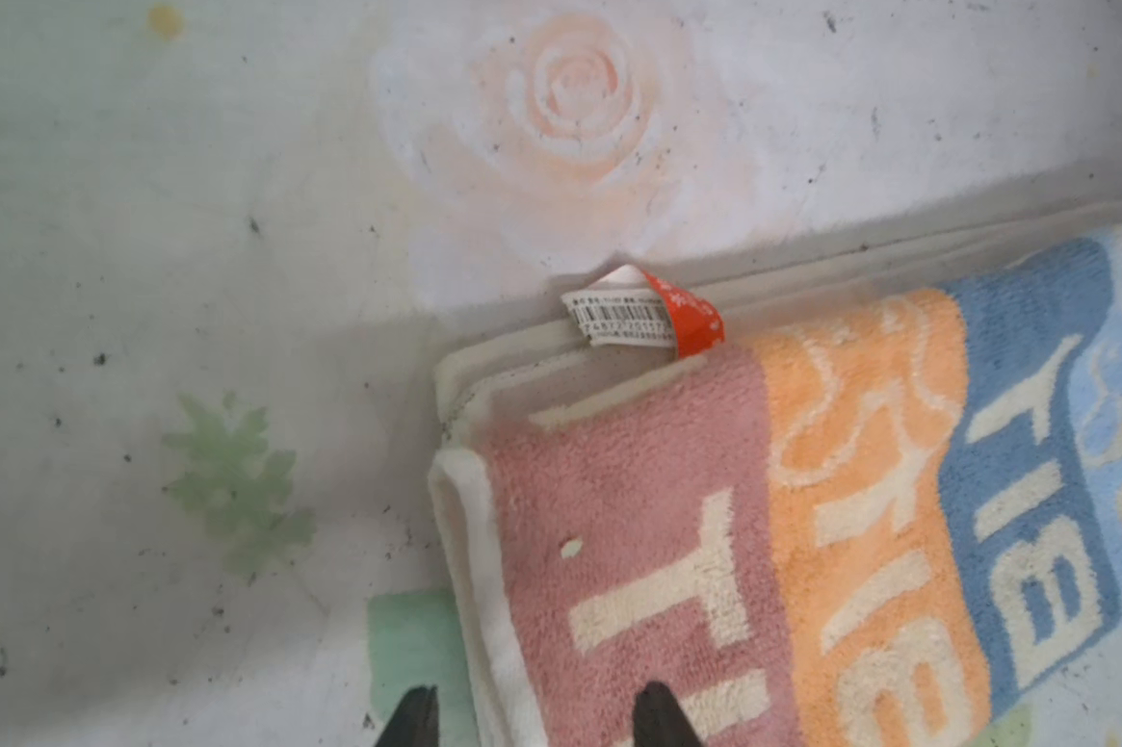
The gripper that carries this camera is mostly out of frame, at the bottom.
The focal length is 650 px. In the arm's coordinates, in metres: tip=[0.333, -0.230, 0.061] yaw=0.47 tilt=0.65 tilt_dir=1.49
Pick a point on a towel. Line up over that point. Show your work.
Towel: pixel (835, 526)
Where the gripper would land: (484, 673)
Gap right in the picture ≈ 0.088 m
Gap up in the picture ≈ 0.018 m
Picture right, in the arm's axes = (cos(yaw), sin(yaw)) = (cos(0.47), sin(0.47)) = (0.892, 0.453)
Picture up, in the arm's axes = (-sin(yaw), cos(yaw)) = (-0.453, 0.892)
Move = gap right × picture right + gap up × picture up = 0.088 × (0.892, 0.453) + 0.018 × (-0.453, 0.892) = (0.070, 0.056) m
New position = tip + move = (0.333, -0.230) + (0.070, 0.056) = (0.403, -0.174) m
Distance to move = √(0.070² + 0.056²) = 0.090 m
Lined up before the move (within 0.02 m)? 0.090 ≥ 0.02, so no
